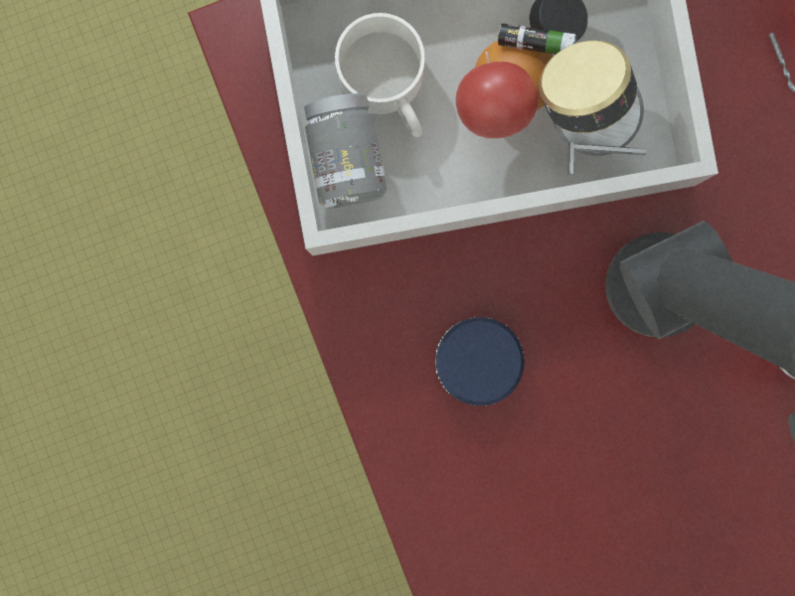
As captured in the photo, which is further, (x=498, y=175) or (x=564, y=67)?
(x=498, y=175)

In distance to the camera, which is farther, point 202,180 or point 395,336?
point 202,180

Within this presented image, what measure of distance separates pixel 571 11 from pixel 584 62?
3.30 inches

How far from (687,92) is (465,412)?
0.374 meters

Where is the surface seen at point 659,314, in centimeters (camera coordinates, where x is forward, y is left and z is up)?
(145.6, -22.8, -1.4)

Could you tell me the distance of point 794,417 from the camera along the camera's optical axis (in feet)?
3.580

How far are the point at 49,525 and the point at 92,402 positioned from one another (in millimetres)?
197

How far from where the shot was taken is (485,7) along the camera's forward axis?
5.372 ft

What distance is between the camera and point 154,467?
2528mm

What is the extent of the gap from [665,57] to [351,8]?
0.309 m

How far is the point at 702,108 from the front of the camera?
151.7cm

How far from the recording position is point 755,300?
3.836 feet

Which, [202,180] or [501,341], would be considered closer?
[501,341]

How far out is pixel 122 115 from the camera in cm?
254.3

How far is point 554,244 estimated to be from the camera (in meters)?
1.634

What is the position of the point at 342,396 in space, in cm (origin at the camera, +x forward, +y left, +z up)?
(163.0, 5.4, -9.6)

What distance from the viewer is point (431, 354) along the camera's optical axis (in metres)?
1.631
